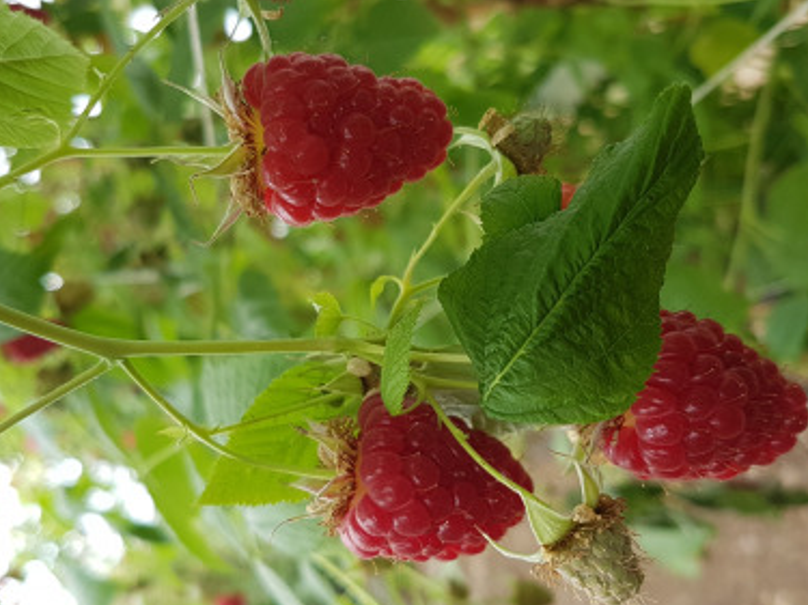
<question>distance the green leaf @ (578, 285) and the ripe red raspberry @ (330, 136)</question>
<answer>That's roughly 1.8 inches.</answer>
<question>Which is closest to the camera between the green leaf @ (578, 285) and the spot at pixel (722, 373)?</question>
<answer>The green leaf @ (578, 285) is closer to the camera.</answer>
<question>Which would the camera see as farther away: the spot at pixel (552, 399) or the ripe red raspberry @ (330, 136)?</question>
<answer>The ripe red raspberry @ (330, 136) is further away.</answer>
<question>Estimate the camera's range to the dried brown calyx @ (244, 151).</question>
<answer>The depth is 6.5 inches.</answer>
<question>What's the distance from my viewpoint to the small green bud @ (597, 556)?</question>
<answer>6.1 inches from the camera.</answer>
